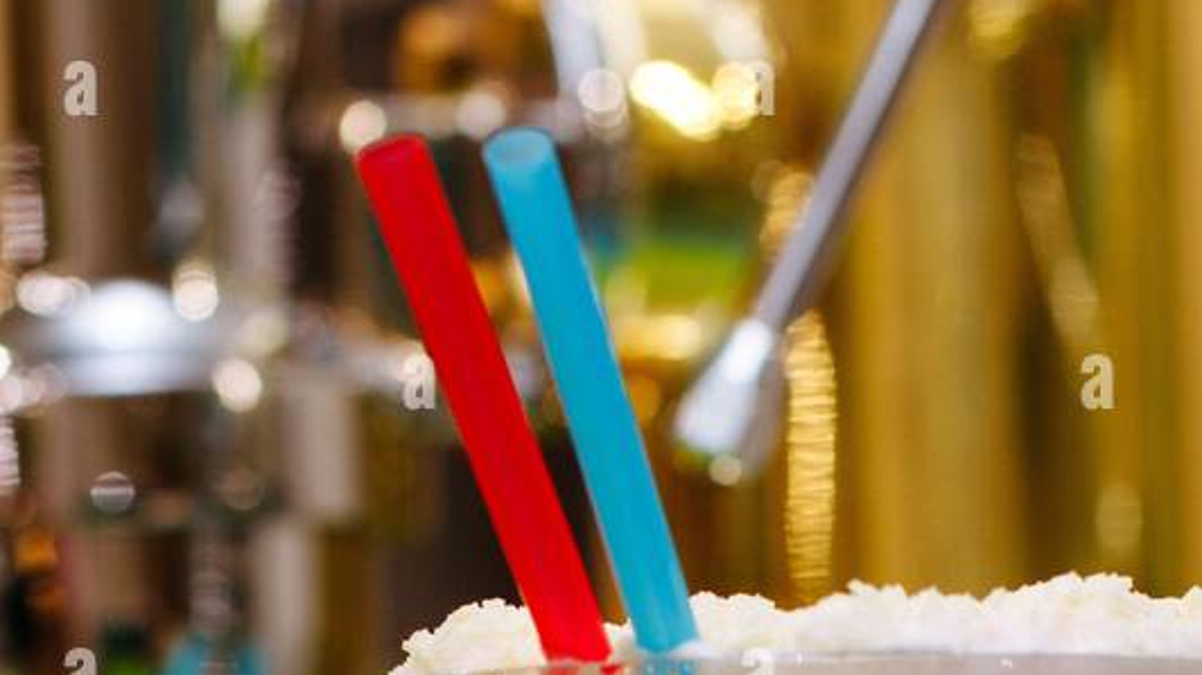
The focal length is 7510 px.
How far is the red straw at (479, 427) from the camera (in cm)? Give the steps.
Endpoints: (384, 139), (581, 667)
Actual size ~ 4.4 cm
Size in pixels = sqrt((581 - 384)**2 + (667 - 139)**2) = 564 px
Depth = focal length * actual size / size in pixels = 7510 * 4.4 / 564 = 58.6 cm
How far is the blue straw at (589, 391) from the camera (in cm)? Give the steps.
Endpoints: (513, 128), (671, 654)
Actual size ~ 4.2 cm
Size in pixels = sqrt((671 - 513)**2 + (654 - 128)**2) = 549 px
Depth = focal length * actual size / size in pixels = 7510 * 4.2 / 549 = 57.5 cm
